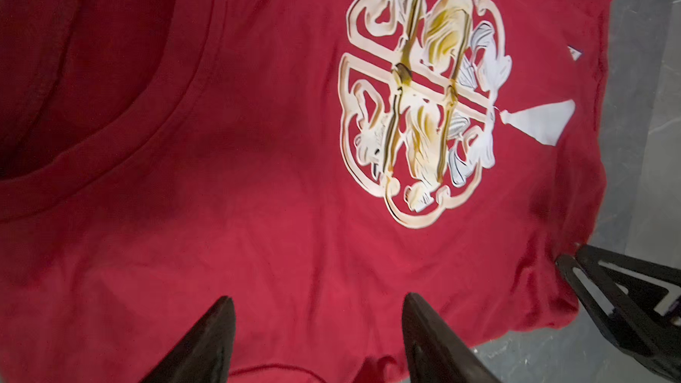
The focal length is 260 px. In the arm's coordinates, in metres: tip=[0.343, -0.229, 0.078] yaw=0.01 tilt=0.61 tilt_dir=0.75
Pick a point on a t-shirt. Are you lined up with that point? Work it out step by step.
T-shirt: pixel (303, 134)
Going straight down, the gripper lands at: (267, 257)
Error right in the picture ~ 0.021 m
Error up in the picture ~ 0.068 m
Picture right, in the arm's axes = (cos(yaw), sin(yaw)) = (cos(0.01), sin(0.01)) = (1.000, 0.010)
Picture up, in the arm's axes = (-sin(yaw), cos(yaw)) = (-0.010, 1.000)
Move = error right * picture right + error up * picture up = 0.021 * (1.000, 0.010) + 0.068 * (-0.010, 1.000) = (0.020, 0.068) m
Target = tip + move = (0.343, -0.229) + (0.020, 0.068) = (0.363, -0.161) m
Length of the move = sqrt(0.020**2 + 0.068**2) = 0.071 m
Lined up (within 0.02 m)? 0.071 >= 0.02, so no
